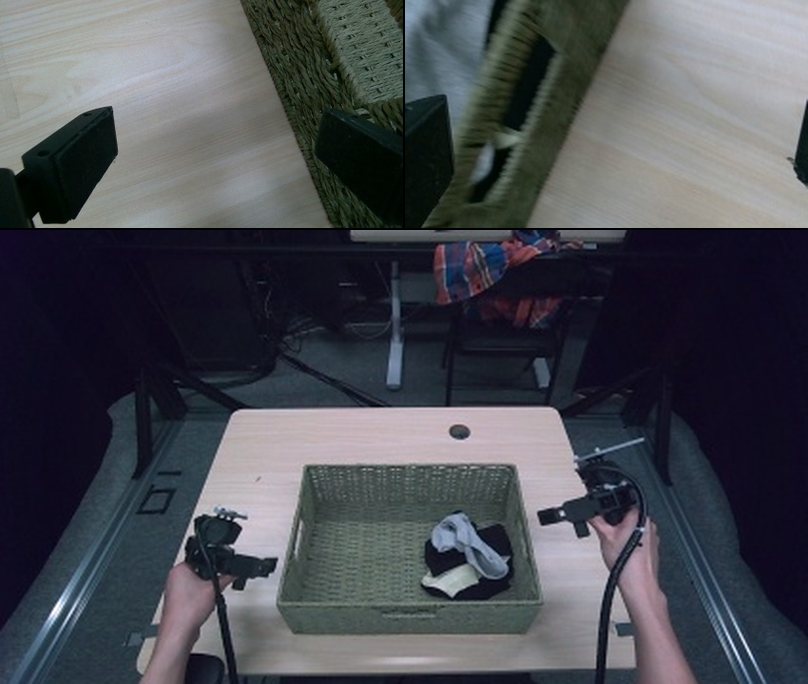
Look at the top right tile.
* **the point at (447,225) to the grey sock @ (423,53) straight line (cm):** 11.5
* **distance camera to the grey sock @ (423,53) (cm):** 20.2
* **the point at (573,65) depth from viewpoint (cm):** 18.8
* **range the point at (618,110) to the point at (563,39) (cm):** 8.1
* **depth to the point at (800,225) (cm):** 20.6
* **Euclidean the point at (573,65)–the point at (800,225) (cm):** 15.6
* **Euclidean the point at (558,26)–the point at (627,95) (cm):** 9.0
